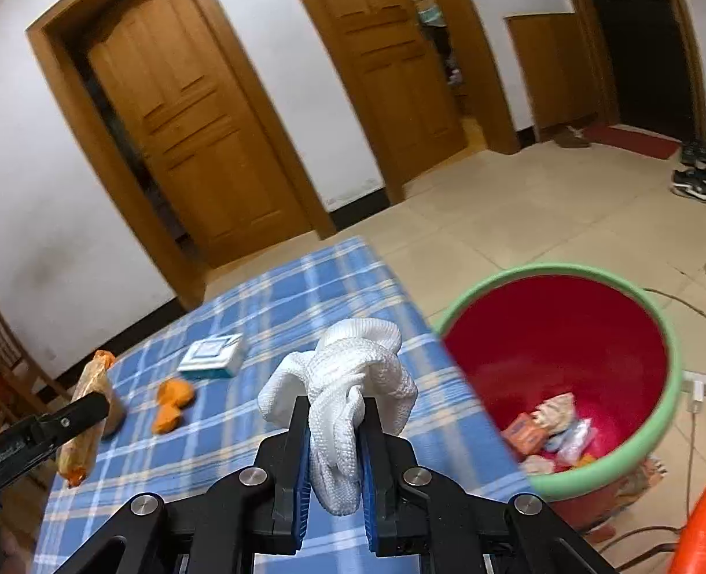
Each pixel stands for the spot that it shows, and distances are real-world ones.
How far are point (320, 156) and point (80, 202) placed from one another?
1.346 metres

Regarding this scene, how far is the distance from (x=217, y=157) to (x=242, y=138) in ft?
0.662

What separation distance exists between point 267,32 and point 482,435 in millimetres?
1887

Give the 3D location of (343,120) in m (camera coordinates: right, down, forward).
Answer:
(-0.043, -0.877, 1.735)

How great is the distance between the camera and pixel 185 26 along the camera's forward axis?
144.4cm

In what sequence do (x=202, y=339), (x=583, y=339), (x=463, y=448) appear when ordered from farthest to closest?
(x=202, y=339)
(x=583, y=339)
(x=463, y=448)

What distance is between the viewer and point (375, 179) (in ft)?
6.371

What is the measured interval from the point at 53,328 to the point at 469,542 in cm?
258.8

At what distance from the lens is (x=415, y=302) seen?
1.271m

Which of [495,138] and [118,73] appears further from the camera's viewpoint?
[495,138]

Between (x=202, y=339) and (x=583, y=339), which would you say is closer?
(x=583, y=339)

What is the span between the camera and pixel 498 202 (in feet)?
5.312

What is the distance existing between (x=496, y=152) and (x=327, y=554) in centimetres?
248.3

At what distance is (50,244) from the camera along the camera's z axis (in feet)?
4.943

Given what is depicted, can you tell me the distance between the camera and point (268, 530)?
0.061 meters

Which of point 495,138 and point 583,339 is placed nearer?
point 583,339

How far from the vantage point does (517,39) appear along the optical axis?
167.7 cm

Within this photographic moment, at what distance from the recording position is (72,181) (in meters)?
1.414

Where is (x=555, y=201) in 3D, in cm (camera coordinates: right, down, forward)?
(94.1, -41.2, 144.0)

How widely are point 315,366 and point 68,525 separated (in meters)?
0.427

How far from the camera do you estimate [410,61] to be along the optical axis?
199.6cm

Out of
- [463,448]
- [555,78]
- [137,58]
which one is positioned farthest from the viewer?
[555,78]

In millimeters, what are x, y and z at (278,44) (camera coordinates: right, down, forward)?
(-351, -1218, 1456)
